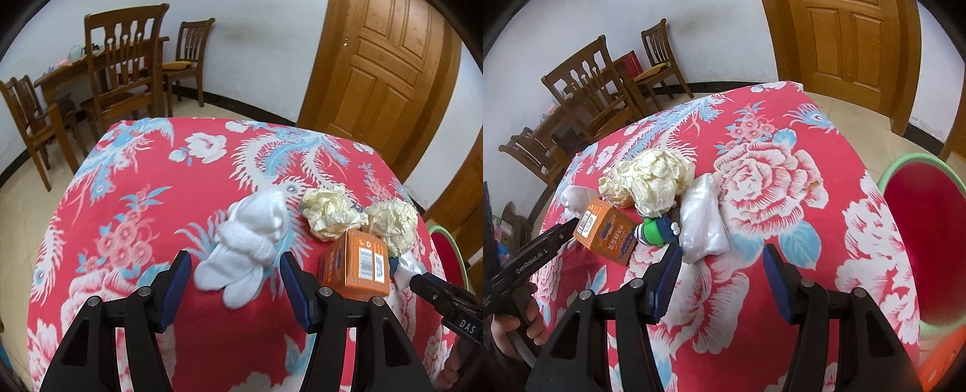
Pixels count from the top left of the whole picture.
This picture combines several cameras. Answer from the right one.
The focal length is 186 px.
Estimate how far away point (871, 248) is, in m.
0.108
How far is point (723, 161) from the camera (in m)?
0.202
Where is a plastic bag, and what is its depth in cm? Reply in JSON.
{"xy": [703, 223], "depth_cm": 13.4}
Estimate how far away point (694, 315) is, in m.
0.119
